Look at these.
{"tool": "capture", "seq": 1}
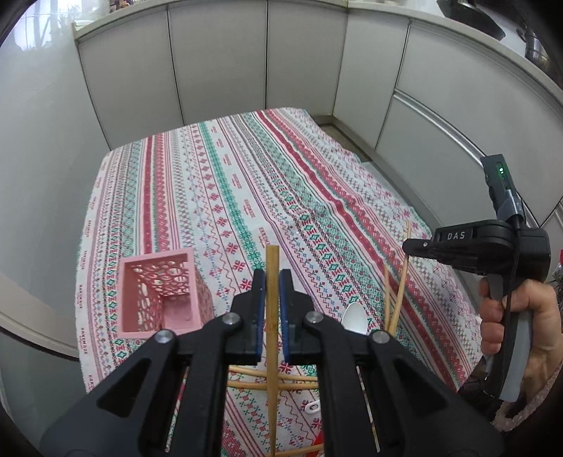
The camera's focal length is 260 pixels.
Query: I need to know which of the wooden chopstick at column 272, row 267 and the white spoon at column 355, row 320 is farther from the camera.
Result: white spoon
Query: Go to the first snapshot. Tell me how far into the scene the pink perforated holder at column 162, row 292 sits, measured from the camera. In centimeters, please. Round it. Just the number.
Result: 22
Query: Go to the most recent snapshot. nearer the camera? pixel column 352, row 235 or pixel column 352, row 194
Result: pixel column 352, row 235
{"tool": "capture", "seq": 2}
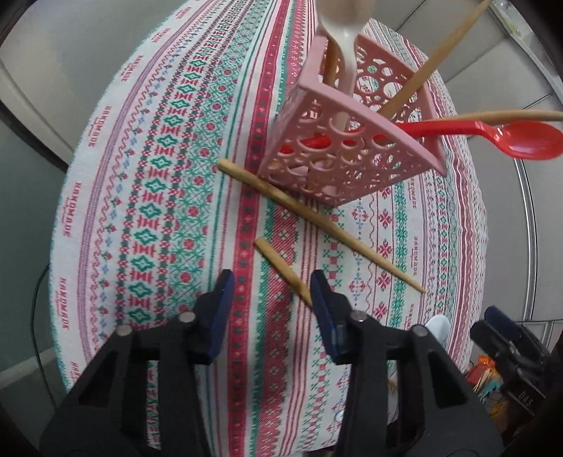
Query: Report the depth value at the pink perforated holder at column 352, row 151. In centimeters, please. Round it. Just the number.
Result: 9
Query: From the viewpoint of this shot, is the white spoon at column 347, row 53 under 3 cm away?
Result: nope
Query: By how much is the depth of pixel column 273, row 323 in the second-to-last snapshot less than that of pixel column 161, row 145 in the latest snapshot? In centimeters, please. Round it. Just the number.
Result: 3
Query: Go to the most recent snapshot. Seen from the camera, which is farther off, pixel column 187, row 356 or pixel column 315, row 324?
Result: pixel column 315, row 324
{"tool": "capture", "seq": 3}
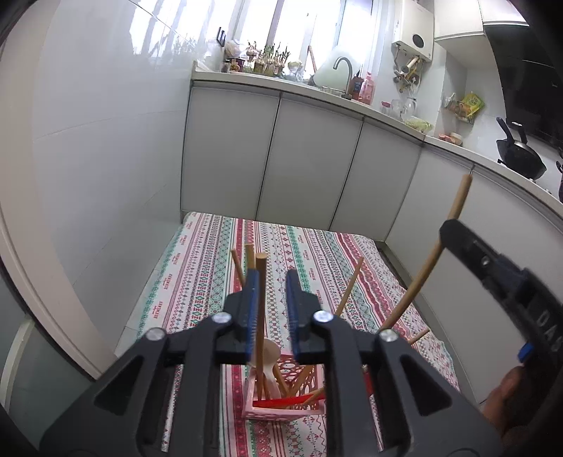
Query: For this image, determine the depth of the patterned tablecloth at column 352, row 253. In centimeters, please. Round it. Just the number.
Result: 59
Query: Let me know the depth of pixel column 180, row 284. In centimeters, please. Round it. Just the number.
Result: 38
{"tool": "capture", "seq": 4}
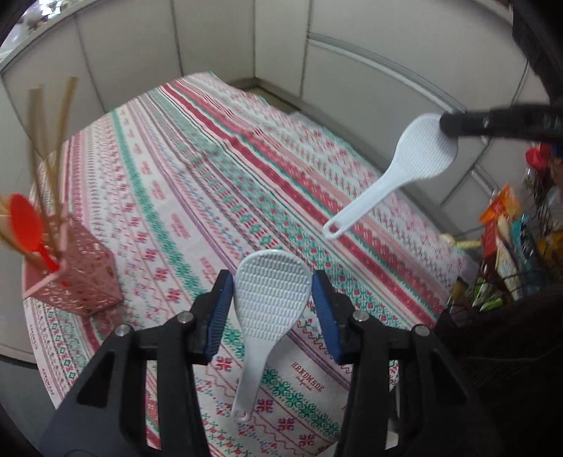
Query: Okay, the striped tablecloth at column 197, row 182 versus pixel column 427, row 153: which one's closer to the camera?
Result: pixel column 427, row 153
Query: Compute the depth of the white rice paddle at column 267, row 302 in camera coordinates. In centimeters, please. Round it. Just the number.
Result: 10
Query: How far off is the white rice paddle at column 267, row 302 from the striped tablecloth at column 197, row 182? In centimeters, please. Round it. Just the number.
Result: 22
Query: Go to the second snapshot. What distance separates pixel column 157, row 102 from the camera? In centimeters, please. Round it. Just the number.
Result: 14
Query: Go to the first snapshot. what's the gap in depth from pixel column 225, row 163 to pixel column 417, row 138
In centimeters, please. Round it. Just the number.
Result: 21
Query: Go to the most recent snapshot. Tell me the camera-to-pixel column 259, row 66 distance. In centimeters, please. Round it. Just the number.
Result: 93
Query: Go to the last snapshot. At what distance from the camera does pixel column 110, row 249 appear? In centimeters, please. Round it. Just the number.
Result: 22
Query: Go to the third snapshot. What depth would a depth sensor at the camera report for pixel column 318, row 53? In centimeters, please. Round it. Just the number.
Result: 118
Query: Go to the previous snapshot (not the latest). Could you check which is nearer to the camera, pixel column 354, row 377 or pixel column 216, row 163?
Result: pixel column 354, row 377
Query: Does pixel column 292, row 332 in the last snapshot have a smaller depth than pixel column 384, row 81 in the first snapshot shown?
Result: yep
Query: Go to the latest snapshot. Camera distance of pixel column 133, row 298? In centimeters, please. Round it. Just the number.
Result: 19
